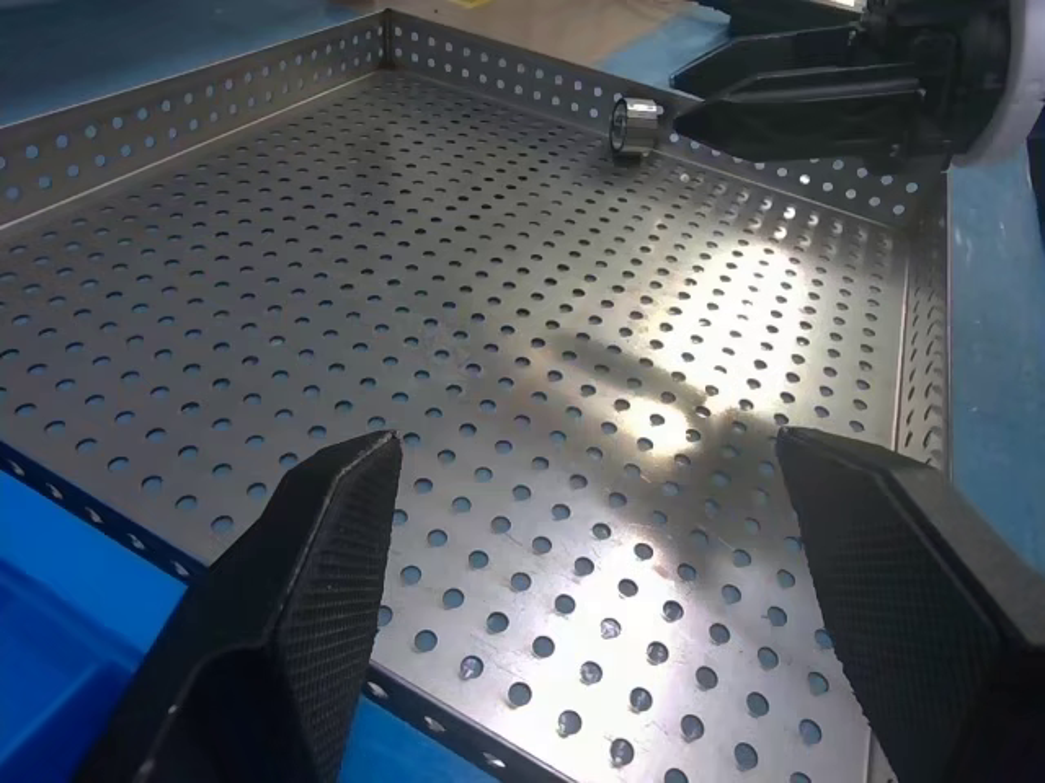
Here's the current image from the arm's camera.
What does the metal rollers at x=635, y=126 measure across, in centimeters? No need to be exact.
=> 3
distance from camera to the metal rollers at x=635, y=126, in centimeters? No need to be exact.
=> 40
